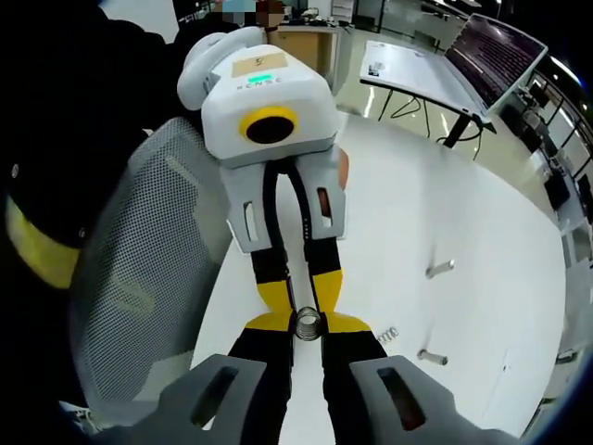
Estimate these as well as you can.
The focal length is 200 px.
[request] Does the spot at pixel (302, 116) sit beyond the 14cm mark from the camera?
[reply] no
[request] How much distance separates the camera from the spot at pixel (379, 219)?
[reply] The spot at pixel (379, 219) has a depth from the camera of 28.4cm.
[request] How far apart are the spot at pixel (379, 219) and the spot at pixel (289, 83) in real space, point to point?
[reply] The straight-line distance between the spot at pixel (379, 219) and the spot at pixel (289, 83) is 25.6cm.
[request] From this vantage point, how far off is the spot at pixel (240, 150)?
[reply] From the viewpoint of this photo, the spot at pixel (240, 150) is 9.6cm away.
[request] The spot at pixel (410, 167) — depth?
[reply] Looking through the camera, the spot at pixel (410, 167) is about 32.7cm away.
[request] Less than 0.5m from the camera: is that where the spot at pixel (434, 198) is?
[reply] yes
